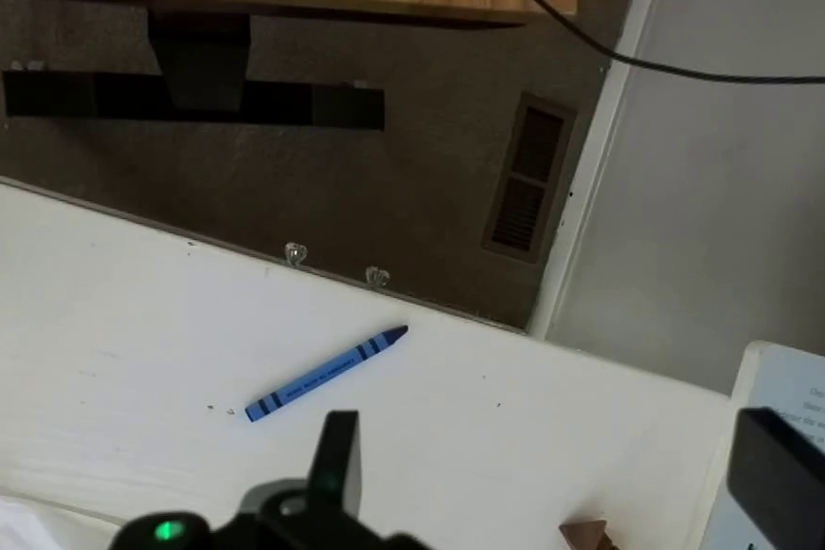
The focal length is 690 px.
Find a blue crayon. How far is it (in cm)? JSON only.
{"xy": [325, 374], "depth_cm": 32.5}
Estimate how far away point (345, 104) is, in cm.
124.9
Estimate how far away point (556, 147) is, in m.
1.462
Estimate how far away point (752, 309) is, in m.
1.004
